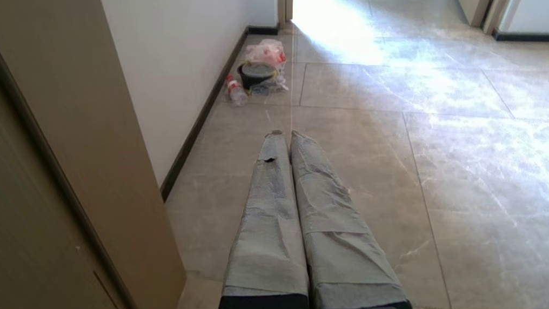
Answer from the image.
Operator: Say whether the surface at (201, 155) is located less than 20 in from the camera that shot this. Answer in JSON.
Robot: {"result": false}
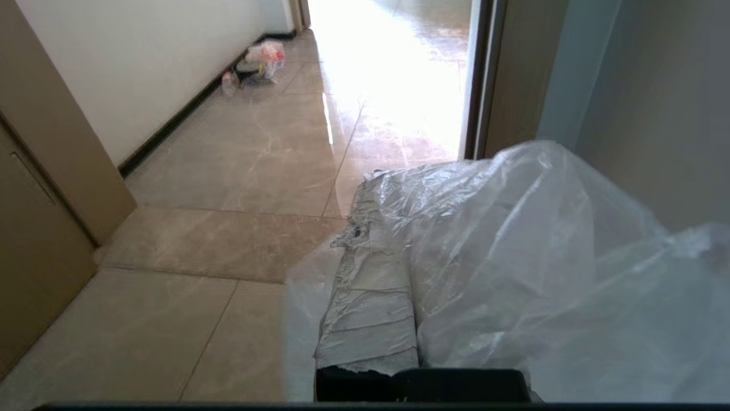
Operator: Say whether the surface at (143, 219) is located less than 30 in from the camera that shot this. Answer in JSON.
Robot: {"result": false}
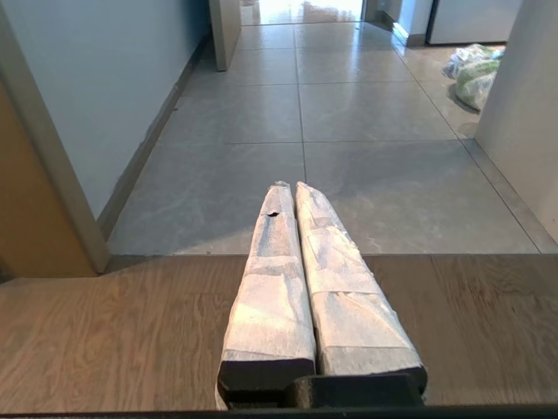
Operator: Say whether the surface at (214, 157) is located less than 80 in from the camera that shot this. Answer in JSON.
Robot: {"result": true}
